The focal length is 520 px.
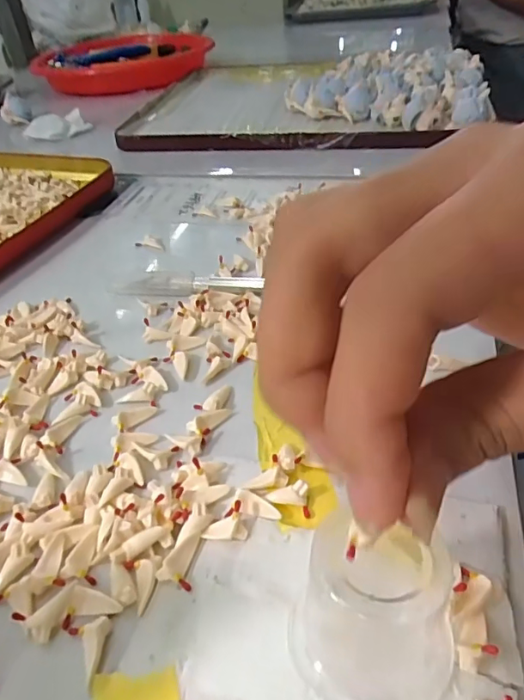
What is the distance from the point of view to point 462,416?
0.103 meters

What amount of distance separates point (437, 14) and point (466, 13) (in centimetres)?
41.4

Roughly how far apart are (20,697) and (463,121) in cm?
41.0

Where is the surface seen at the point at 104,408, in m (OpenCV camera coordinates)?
(-0.061, 0.023, 0.201)

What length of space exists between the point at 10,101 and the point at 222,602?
0.542 m

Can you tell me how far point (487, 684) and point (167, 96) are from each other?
21.80 inches

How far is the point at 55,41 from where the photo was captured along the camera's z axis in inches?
29.74

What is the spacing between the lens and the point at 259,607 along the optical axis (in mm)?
133

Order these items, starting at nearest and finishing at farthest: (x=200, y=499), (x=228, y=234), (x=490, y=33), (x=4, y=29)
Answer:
(x=200, y=499) → (x=228, y=234) → (x=4, y=29) → (x=490, y=33)

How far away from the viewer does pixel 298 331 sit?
10.2 cm

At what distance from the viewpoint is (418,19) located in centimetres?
86.4

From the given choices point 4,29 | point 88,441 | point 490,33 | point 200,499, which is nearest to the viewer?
point 200,499

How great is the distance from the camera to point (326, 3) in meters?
0.901

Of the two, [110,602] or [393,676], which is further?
[110,602]

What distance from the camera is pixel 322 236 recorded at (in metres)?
0.100

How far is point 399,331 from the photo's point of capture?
8.7 cm

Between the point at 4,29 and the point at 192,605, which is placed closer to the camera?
the point at 192,605

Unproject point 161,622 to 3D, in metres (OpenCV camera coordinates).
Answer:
(-0.026, 0.070, 0.134)

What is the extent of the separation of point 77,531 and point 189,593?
0.041 m

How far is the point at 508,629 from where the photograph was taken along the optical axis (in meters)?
0.126

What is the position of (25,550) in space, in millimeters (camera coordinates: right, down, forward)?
(-69, 58, 152)

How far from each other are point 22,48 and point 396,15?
593 millimetres
